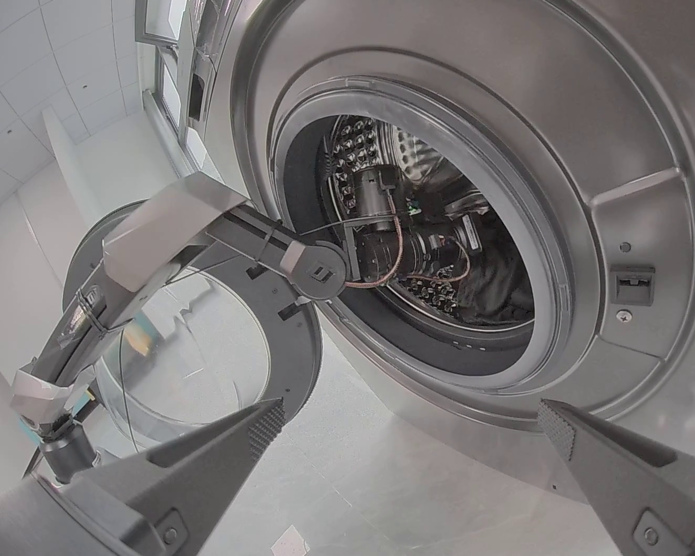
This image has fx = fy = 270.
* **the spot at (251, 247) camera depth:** 25.3 centimetres
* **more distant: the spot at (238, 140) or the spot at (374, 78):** The spot at (238, 140)
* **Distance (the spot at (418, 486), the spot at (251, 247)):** 54.7 centimetres
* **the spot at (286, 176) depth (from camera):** 27.3 centimetres
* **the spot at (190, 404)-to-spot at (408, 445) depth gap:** 14.4 centimetres
